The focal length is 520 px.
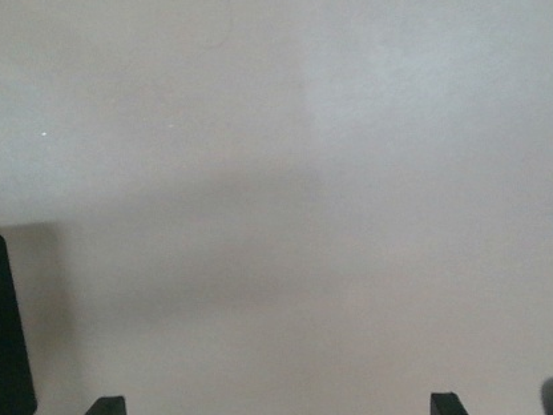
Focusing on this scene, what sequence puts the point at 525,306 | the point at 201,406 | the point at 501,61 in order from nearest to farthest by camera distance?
1. the point at 501,61
2. the point at 525,306
3. the point at 201,406

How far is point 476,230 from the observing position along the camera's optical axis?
0.561 meters

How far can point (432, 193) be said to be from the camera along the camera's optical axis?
559 mm

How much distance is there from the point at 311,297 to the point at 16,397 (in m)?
0.344

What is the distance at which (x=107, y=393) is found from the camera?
628 millimetres

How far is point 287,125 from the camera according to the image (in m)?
0.560

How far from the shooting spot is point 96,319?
0.614m

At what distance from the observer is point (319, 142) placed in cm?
56.0

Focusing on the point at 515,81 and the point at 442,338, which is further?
the point at 442,338

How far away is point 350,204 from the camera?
0.568m

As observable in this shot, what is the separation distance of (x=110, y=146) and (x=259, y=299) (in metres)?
0.238

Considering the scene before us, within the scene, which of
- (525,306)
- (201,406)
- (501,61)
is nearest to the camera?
(501,61)

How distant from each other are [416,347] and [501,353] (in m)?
0.100

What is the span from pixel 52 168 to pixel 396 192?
15.08 inches

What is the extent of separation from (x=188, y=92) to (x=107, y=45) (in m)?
0.098

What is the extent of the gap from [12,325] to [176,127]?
0.288m

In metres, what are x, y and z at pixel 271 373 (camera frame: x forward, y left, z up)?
(0.608, 0.005, -0.196)

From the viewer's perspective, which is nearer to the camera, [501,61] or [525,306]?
[501,61]

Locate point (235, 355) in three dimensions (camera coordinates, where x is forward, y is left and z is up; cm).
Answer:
(60.8, 4.7, -17.5)

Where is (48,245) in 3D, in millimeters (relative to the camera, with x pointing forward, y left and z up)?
(604, 259, -43)

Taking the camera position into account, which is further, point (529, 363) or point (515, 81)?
point (529, 363)

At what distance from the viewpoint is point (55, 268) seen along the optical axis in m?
0.608

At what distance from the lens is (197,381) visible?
2.023 feet
